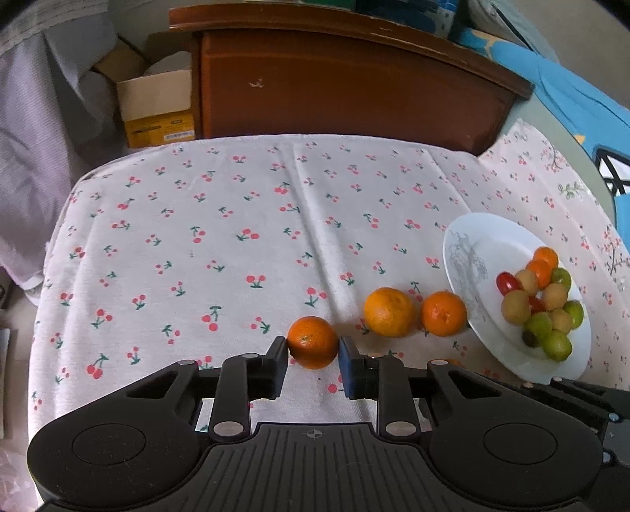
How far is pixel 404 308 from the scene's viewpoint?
0.595 ft

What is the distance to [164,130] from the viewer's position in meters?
0.41

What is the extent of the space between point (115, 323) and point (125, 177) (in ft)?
0.57

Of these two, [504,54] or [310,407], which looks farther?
[504,54]

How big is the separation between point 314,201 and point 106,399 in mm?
236

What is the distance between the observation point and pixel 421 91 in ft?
1.02

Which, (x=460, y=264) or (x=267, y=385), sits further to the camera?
(x=460, y=264)

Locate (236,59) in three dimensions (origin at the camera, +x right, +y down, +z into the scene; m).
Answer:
(-0.085, -0.227, 0.245)

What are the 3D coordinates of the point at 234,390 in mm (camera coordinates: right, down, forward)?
(-23, 34, 78)

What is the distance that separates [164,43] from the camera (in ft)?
1.50

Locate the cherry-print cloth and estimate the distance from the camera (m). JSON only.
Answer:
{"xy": [221, 220], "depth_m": 0.239}

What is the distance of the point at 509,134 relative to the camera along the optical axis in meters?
0.35

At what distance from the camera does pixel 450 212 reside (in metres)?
0.30

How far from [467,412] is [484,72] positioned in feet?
1.35

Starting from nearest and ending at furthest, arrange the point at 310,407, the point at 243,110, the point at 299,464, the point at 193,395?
1. the point at 299,464
2. the point at 193,395
3. the point at 310,407
4. the point at 243,110

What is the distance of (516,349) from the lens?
0.638 feet

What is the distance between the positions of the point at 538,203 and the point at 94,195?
1.840ft

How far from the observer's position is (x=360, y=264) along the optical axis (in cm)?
23.3
